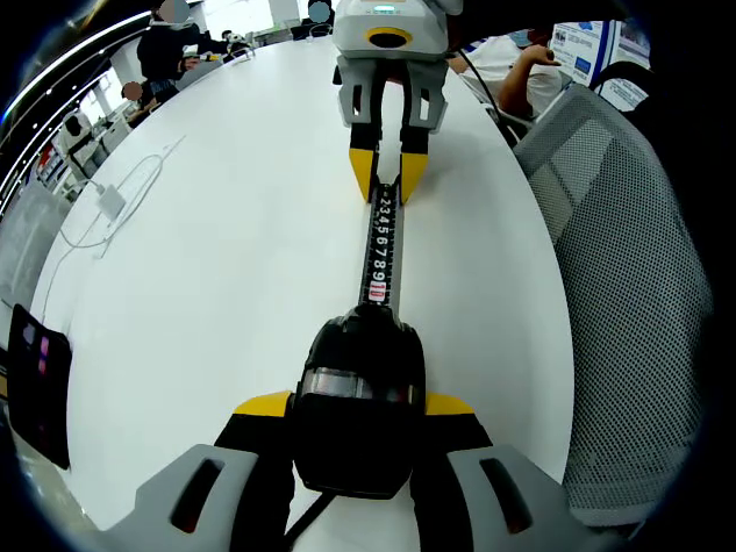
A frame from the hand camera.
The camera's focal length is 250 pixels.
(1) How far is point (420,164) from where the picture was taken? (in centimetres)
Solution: It's 18.5 centimetres away.
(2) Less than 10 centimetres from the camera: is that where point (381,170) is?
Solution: no
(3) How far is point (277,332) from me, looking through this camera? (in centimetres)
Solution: Depth: 16.4 centimetres.
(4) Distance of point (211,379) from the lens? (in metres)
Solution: The camera is 0.145 metres from point (211,379).
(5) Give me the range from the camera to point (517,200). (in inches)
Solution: Maybe 8.7 inches.
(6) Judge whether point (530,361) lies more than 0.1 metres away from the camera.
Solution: yes
